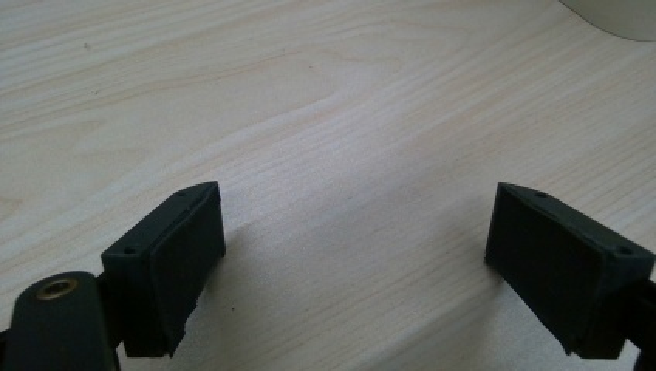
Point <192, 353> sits 10 cm from the camera.
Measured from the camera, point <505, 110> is 14 cm away.
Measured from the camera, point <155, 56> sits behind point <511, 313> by 4 cm.
